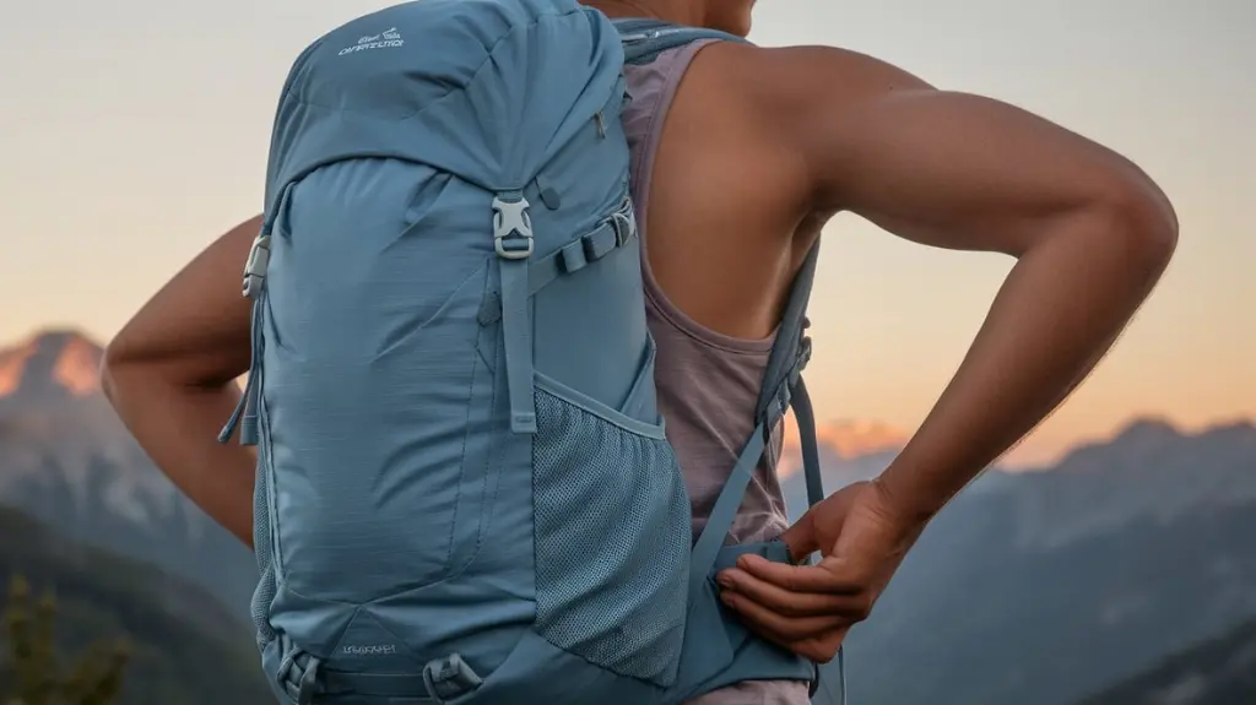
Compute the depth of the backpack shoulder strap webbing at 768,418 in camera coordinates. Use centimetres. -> 178.9 centimetres
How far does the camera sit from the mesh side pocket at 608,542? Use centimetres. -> 162.6 centimetres
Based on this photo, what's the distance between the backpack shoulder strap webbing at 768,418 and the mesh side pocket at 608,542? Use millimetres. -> 207 millimetres
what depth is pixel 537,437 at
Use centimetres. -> 161.1 centimetres
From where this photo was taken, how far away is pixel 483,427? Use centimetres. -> 160.2 centimetres
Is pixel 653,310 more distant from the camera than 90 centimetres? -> yep
